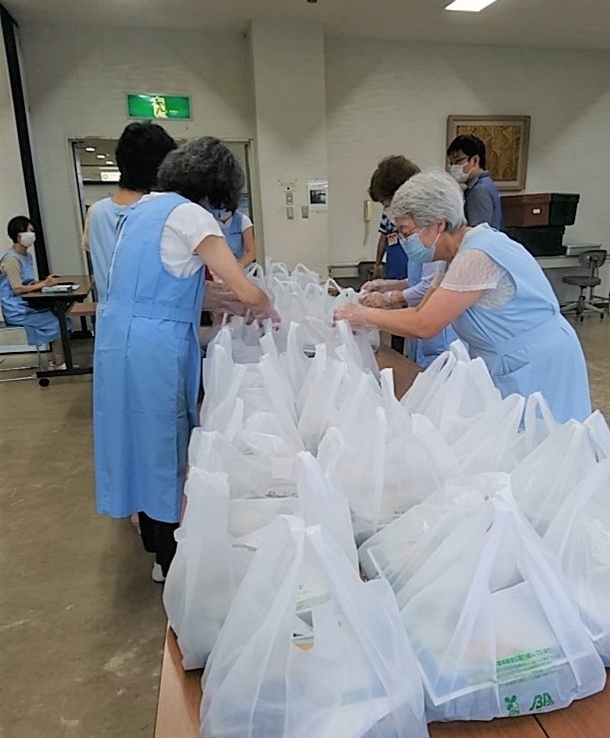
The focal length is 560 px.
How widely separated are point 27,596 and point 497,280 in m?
1.99

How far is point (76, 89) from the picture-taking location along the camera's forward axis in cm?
520

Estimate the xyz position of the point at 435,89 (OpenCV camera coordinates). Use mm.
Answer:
(1392, -2980, 5926)

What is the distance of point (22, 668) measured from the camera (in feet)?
5.74

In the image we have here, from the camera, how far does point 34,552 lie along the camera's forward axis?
2355 mm

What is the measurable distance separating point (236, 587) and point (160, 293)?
1020 mm

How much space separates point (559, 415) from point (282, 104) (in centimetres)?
451

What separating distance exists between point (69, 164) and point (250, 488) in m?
5.38

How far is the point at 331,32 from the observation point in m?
5.34

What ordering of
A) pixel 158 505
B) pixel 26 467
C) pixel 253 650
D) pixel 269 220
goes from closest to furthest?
1. pixel 253 650
2. pixel 158 505
3. pixel 26 467
4. pixel 269 220

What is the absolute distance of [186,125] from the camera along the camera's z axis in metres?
5.50

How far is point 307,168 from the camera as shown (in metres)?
5.42

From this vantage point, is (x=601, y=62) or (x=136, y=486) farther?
(x=601, y=62)

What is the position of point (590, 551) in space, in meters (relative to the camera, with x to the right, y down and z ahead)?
(0.36, 0.23, 0.70)

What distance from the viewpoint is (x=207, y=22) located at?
498 cm

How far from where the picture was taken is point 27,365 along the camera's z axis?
5.09 m

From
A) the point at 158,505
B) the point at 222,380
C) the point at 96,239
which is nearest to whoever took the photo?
the point at 222,380

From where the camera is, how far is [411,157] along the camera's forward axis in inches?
239

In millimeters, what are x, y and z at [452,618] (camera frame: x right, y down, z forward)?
(170, 288, 642)

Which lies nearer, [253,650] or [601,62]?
[253,650]

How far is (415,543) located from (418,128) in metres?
6.07

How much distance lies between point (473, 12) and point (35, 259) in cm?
464
